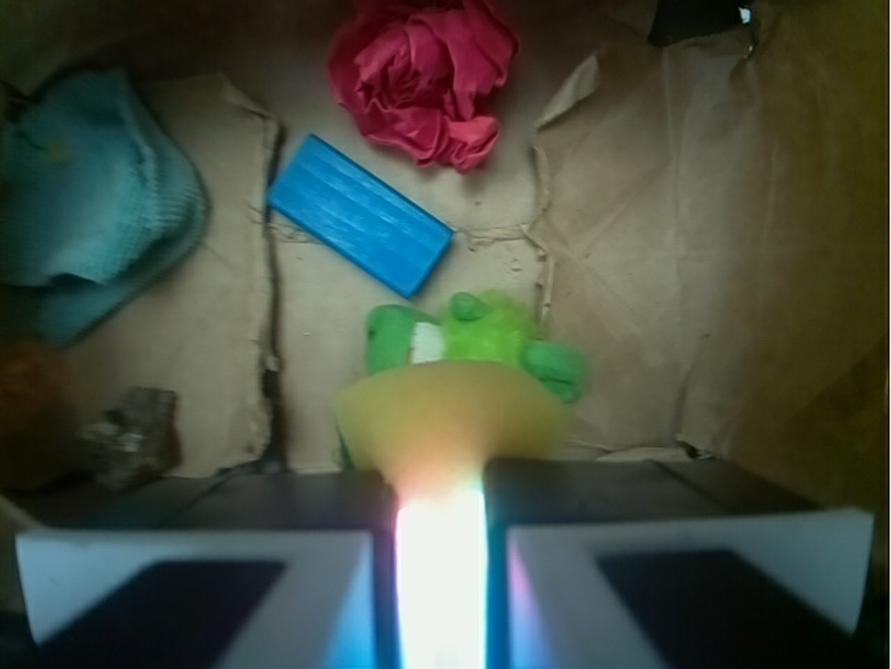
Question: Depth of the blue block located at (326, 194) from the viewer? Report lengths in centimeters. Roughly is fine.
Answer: 16 centimeters

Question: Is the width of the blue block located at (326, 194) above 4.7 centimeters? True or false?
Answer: false

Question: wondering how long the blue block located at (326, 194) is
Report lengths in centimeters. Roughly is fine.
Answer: 6 centimeters

